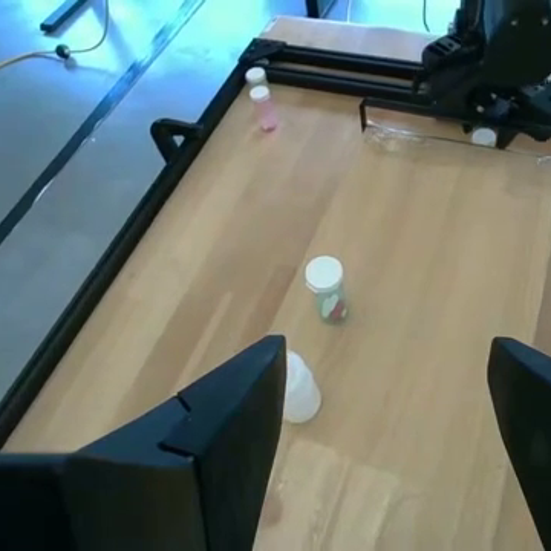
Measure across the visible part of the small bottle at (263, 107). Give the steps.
Real size ≈ 6.5 cm
Endpoints: (256, 85), (271, 130)
Size in the image = sqrt((271 - 256)^2 + (130 - 85)^2) = 47 px
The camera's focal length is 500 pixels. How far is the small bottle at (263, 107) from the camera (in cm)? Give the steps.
Depth = focal length * real size / size in the image = 500 * 6.5 / 47 = 69.1 cm
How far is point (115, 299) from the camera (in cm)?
60.2
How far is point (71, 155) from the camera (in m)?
2.052
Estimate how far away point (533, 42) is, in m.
0.410
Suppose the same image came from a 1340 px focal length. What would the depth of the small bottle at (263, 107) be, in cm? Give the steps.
Depth = focal length * real size / size in the image = 1340 * 6.5 / 47 = 185.3 cm
